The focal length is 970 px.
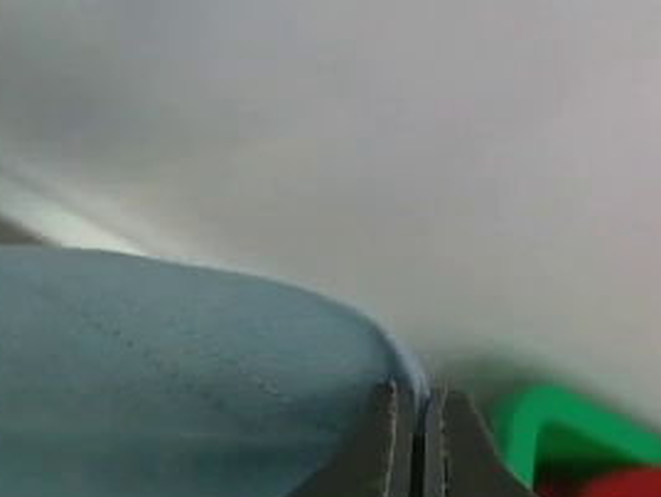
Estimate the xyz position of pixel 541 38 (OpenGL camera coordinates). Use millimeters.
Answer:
(43, 42, -193)

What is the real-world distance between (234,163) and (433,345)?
10.2cm

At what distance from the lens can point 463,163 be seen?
23.5 cm

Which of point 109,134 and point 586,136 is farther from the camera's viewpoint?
point 109,134

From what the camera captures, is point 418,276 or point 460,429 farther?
point 418,276

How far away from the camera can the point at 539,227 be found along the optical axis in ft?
0.820

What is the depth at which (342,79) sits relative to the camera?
0.721 ft

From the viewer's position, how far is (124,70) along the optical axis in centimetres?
23.8

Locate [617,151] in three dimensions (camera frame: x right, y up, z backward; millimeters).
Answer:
(66, 22, -216)

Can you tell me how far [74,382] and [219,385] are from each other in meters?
0.024

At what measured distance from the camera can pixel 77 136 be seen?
0.268m

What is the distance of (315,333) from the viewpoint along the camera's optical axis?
0.506 ft

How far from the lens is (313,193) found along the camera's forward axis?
262 mm

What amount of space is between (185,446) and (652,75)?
11.7cm

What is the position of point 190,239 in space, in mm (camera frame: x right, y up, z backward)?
(-42, 2, -299)

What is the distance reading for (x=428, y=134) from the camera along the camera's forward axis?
0.749ft

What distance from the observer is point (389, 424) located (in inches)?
4.85

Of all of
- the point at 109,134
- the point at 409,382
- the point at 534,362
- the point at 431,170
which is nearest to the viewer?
the point at 409,382

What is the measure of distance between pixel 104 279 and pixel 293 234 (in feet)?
0.423

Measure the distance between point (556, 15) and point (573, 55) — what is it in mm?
11

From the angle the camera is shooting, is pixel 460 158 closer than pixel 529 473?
Yes

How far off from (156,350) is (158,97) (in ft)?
0.330

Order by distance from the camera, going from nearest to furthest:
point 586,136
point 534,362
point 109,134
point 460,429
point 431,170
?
point 460,429, point 586,136, point 431,170, point 109,134, point 534,362
